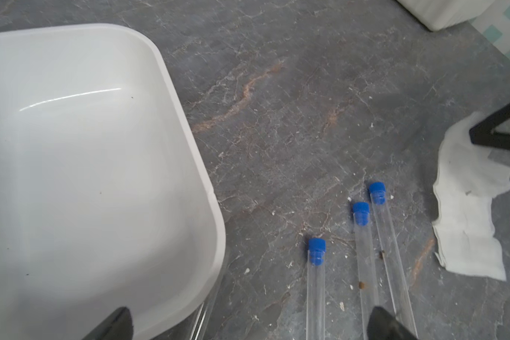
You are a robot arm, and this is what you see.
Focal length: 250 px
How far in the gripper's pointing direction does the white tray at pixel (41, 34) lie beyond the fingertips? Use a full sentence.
To be level with the white tray at pixel (41, 34), the gripper must still advance 17.1 cm.

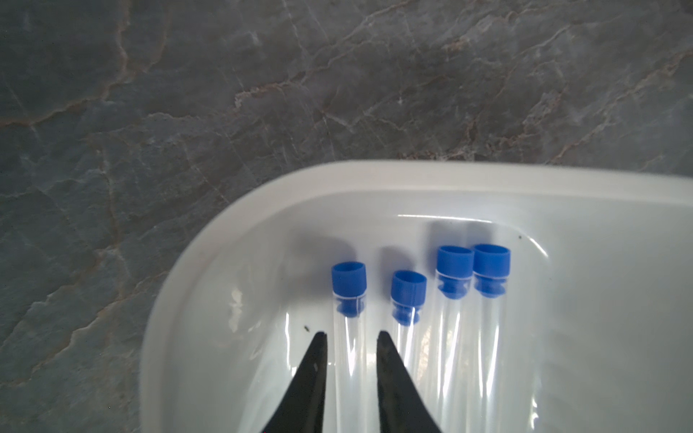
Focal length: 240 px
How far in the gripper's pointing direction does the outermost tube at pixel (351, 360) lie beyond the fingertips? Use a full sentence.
To be level with the outermost tube at pixel (351, 360), the gripper must still advance 1.3 cm.

